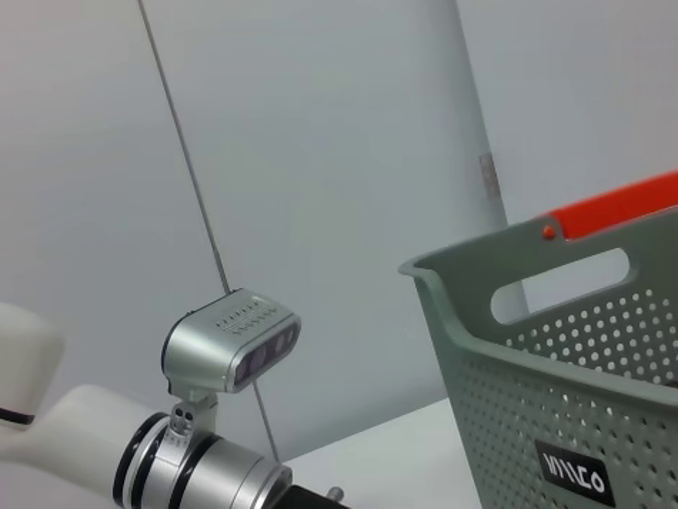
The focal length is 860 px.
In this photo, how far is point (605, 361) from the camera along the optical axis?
61.0cm

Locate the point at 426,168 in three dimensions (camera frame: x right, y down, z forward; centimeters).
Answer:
(8.9, -8.8, 89.0)

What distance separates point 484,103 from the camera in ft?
2.85

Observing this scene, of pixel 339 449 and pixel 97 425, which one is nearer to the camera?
pixel 97 425

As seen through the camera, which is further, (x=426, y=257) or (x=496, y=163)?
(x=496, y=163)

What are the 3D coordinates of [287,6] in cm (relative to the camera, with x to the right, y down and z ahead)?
(-4.9, -23.6, 83.0)

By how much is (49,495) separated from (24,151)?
31.1cm

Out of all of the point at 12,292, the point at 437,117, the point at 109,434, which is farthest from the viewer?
the point at 437,117

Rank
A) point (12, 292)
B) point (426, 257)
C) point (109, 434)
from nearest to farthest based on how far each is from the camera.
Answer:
point (109, 434)
point (426, 257)
point (12, 292)

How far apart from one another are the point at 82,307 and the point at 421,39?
422mm

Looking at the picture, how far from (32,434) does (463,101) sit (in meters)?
0.57

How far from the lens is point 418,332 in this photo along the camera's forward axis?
2.963 ft

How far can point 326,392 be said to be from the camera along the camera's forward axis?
0.88 m

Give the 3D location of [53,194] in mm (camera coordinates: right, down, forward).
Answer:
(-256, -54, 775)

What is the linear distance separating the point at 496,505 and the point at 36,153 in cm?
50.0

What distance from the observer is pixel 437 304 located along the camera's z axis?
49.0 cm

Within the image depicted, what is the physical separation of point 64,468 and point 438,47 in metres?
0.58

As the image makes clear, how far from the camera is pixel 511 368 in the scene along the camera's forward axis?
42.9 centimetres

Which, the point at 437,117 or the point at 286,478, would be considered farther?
the point at 437,117

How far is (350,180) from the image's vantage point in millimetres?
867

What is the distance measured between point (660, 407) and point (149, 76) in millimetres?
591

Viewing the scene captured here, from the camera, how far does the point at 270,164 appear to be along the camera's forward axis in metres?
0.84

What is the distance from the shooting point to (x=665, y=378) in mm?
620
